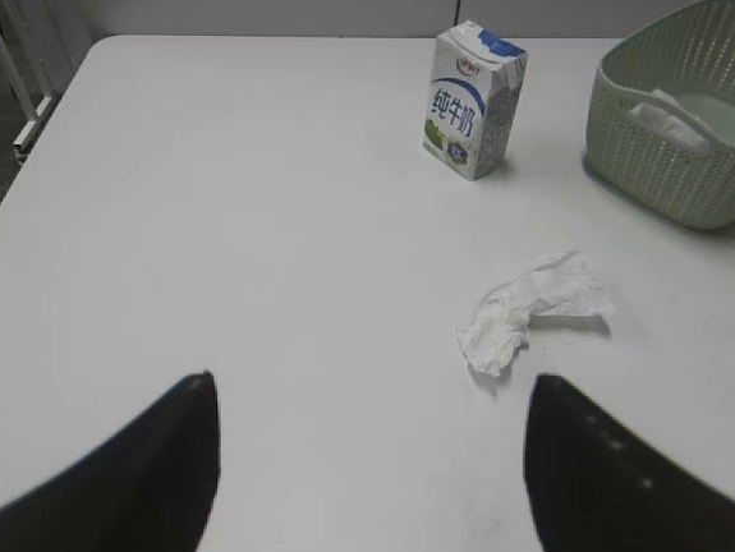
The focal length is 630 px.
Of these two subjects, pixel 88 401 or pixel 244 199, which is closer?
pixel 88 401

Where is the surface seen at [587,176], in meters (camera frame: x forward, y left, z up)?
(0.537, -0.187, 0.085)

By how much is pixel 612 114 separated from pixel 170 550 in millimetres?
466

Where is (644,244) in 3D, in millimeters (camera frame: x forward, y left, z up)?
(485, -212, 24)

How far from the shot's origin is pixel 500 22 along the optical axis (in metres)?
0.702

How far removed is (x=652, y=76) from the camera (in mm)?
562

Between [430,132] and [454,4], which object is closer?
[430,132]

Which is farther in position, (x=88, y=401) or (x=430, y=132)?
(x=430, y=132)

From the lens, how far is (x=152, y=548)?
0.294 ft

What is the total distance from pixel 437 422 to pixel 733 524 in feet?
1.053

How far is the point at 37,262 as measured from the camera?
1.540 ft

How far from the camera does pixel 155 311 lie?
0.441 meters

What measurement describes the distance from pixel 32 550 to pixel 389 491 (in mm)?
312

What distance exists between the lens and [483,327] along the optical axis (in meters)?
0.417

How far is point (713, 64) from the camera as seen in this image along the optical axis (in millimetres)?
577

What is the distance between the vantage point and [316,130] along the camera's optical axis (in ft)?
1.895

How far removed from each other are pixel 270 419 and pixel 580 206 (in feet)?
0.990

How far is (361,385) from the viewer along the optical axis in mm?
404

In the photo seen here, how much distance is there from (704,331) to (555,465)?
383 millimetres

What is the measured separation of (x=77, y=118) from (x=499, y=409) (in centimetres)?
46.6

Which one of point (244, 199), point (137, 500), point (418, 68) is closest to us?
point (137, 500)

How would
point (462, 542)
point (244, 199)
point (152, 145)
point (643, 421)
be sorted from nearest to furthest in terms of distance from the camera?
point (462, 542) → point (643, 421) → point (244, 199) → point (152, 145)

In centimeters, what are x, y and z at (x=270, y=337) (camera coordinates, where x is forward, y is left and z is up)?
(42.7, 6.6, -4.2)
